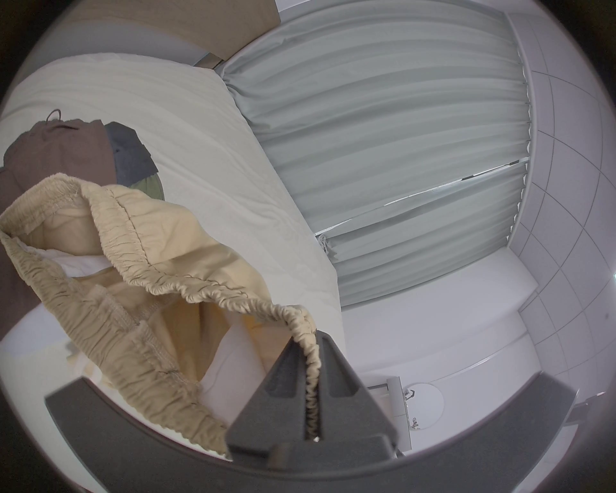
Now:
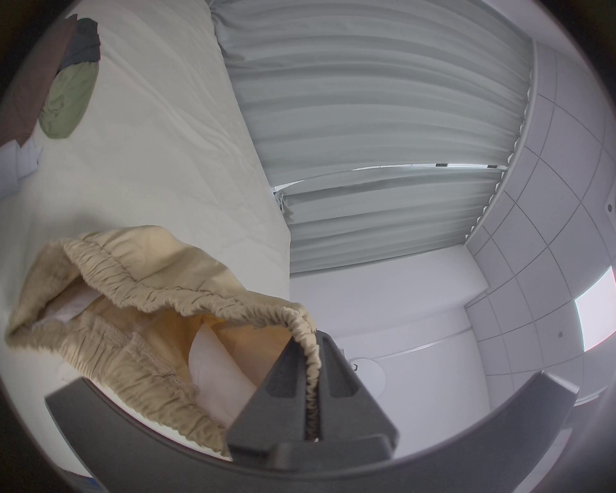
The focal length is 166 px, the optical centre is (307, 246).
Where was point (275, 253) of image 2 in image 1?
[328, 295]
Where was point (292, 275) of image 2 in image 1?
[343, 309]
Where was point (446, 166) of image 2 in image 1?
[472, 177]
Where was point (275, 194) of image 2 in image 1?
[318, 238]
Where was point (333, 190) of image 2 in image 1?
[371, 226]
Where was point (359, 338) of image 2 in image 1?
[415, 363]
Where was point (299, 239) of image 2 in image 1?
[346, 274]
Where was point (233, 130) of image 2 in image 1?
[277, 195]
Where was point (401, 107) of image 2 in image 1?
[418, 136]
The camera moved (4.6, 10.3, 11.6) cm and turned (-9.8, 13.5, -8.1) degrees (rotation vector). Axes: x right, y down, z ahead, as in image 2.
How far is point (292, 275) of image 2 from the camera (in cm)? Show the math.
Match in image 1: (343, 309)
Lens distortion: small
Without the rotation = (343, 309) rotated by (9.8, -13.5, 8.1) degrees = (296, 279)
Parallax in x = 296 − 292 = 4 px, too small to triangulate
Depth ≈ 229.4 cm
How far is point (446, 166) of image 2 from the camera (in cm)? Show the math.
Match in image 1: (472, 177)
Lens distortion: too large to triangulate
Depth ≈ 114.8 cm
